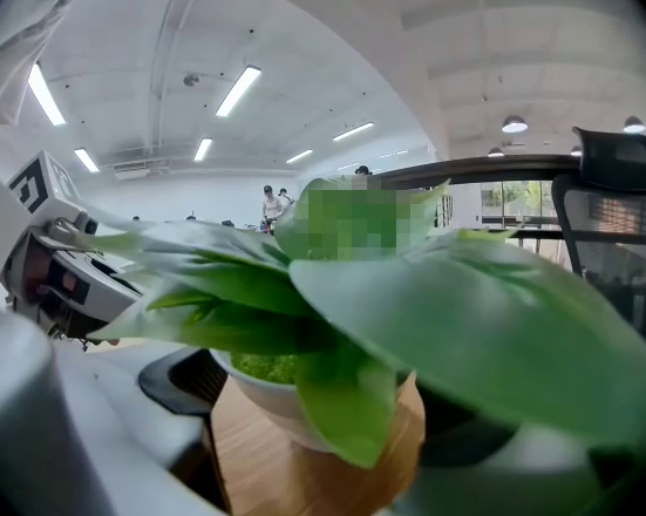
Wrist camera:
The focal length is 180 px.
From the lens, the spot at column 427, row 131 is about 2.58 meters away.
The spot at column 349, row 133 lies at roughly 3.89 meters from the camera.
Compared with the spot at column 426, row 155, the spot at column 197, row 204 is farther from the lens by 0.62 meters.
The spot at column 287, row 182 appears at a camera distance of 6.70 meters.
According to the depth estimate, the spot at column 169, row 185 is 3.95 meters from the camera.
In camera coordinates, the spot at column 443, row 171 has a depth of 0.48 meters.
